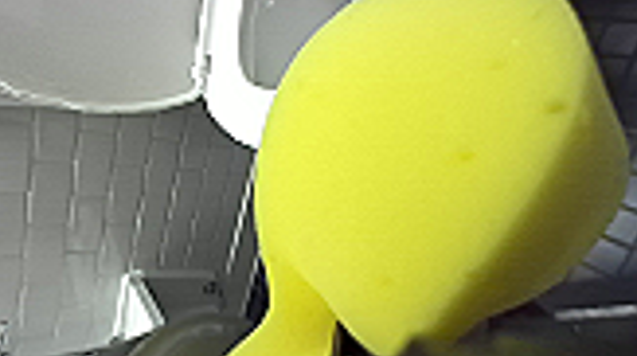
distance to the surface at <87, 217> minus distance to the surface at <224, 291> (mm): -352
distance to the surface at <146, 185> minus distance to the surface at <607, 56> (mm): 359
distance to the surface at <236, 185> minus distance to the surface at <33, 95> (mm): 616
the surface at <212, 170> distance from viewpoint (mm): 1013
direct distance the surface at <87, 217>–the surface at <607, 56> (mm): 1099
